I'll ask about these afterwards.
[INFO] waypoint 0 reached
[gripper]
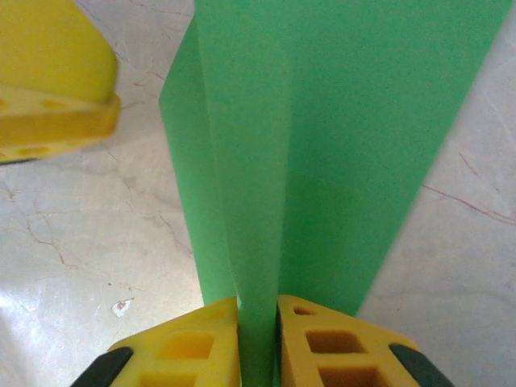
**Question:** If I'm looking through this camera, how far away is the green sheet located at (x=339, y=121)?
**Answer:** 93 millimetres.

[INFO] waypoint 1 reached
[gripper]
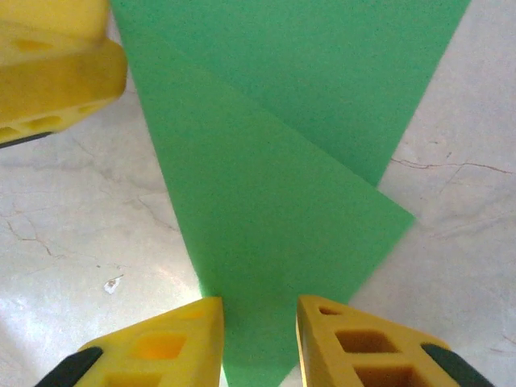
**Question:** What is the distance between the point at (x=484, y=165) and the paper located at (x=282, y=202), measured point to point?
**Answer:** 63 millimetres.

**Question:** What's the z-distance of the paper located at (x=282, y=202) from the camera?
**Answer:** 111 millimetres.

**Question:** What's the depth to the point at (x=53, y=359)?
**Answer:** 142 millimetres.

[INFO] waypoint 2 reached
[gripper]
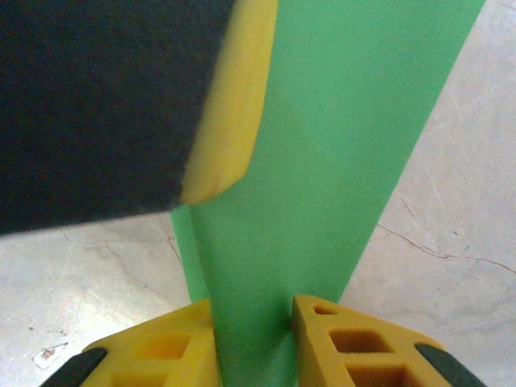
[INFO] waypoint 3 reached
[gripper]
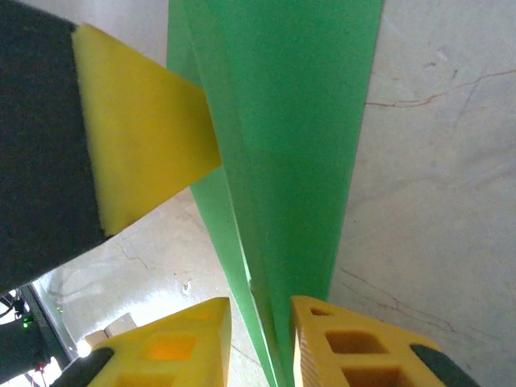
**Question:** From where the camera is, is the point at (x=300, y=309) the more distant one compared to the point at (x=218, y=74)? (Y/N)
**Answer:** N.

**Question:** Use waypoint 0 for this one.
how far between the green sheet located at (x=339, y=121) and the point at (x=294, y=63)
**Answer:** 24 millimetres.

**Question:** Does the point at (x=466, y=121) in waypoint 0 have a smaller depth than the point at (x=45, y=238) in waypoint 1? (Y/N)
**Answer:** Y.

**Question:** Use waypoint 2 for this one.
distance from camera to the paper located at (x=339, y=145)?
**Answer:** 100 millimetres.

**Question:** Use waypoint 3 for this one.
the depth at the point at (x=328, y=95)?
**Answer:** 88 millimetres.

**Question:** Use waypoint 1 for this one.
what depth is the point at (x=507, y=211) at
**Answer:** 92 millimetres.

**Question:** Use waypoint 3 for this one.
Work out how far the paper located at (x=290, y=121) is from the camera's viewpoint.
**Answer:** 96 millimetres.

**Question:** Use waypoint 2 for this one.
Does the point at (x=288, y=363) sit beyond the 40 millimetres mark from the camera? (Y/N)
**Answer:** Y.

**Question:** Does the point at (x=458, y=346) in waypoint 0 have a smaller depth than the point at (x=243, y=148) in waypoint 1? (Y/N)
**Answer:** Y.

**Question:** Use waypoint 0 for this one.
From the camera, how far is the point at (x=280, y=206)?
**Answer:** 97 millimetres.

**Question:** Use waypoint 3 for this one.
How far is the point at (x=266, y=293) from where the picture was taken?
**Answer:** 102 millimetres.

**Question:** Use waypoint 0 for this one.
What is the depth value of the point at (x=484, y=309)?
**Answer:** 76 millimetres.

